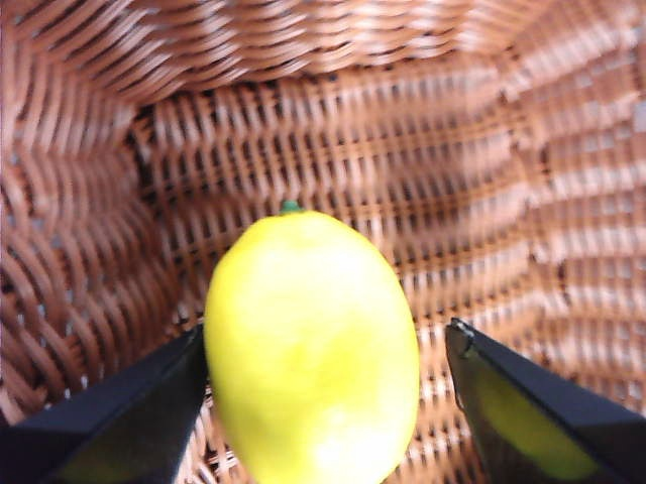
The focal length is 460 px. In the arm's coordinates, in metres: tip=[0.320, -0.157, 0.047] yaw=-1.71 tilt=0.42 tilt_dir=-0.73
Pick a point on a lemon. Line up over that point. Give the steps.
Lemon: at (313, 348)
Spot straight below the gripper: (330, 335)
Gap right in the picture ≈ -0.009 m
Gap up in the picture ≈ 0.003 m
Picture right, in the arm's axes = (cos(yaw), sin(yaw)) = (cos(-1.71), sin(-1.71)) = (-0.139, -0.990)
Picture up, in the arm's axes = (-sin(yaw), cos(yaw)) = (0.990, -0.139)
Move = gap right × picture right + gap up × picture up = -0.009 × (-0.139, -0.990) + 0.003 × (0.990, -0.139) = (0.004, 0.008) m
New position = tip + move = (0.320, -0.157) + (0.004, 0.008) = (0.324, -0.149) m
Distance to move = √(0.004² + 0.008²) = 0.009 m
Already lined up (within 0.02 m)? 0.009 < 0.02, so yes
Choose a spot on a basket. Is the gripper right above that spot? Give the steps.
Basket: at (334, 121)
Spot straight below the gripper: (330, 335)
Gap right in the picture ≈ 0.010 m
Gap up in the picture ≈ 0.070 m
Picture right, in the arm's axes = (cos(yaw), sin(yaw)) = (cos(-1.71), sin(-1.71)) = (-0.139, -0.990)
Picture up, in the arm's axes = (-sin(yaw), cos(yaw)) = (0.990, -0.139)
Move = gap right × picture right + gap up × picture up = 0.010 × (-0.139, -0.990) + 0.070 × (0.990, -0.139) = (0.068, -0.020) m
New position = tip + move = (0.320, -0.157) + (0.068, -0.020) = (0.388, -0.177) m
Distance to move = √(0.068² + (-0.020)²) = 0.071 m
Lined up (within 0.02 m)? 0.071 ≥ 0.02, so no
